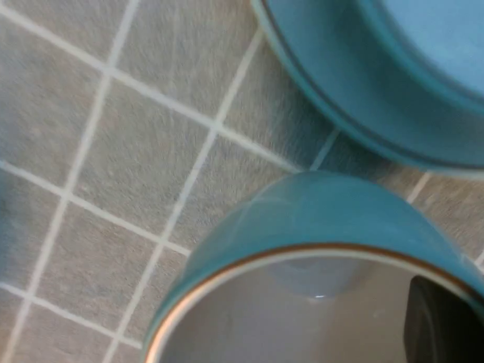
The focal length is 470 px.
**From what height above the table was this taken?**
161 millimetres

